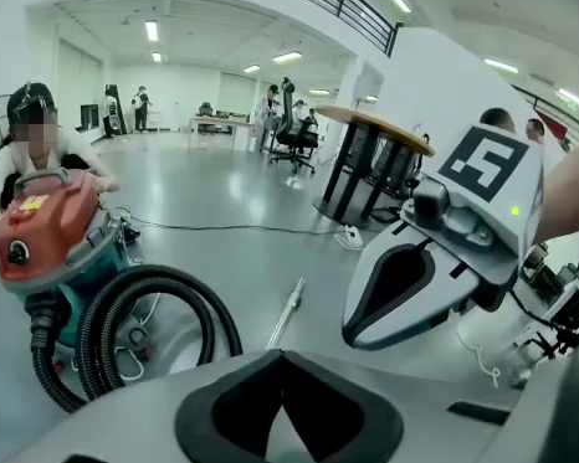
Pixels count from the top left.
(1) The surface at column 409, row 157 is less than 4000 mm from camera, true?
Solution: yes
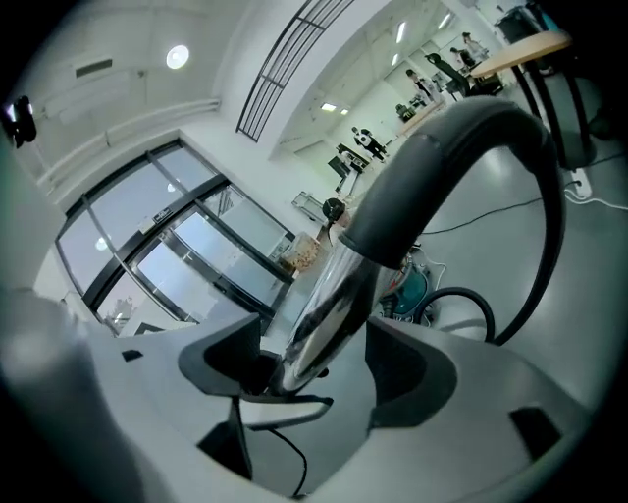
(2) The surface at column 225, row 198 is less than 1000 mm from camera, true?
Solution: no
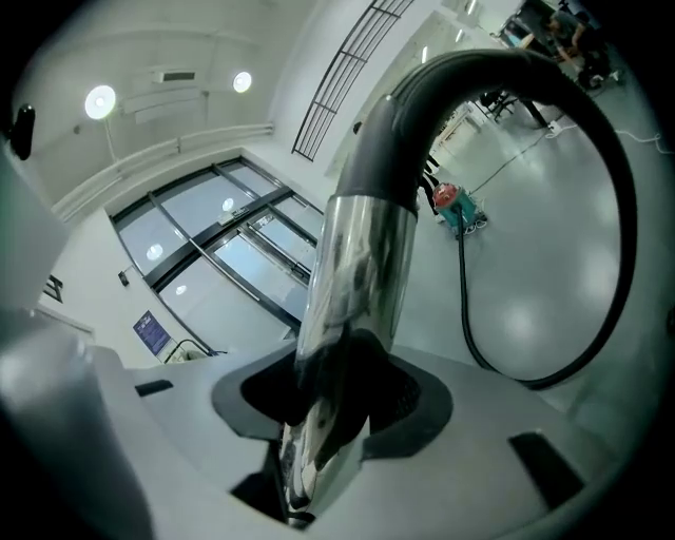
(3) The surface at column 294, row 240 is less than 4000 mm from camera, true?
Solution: yes
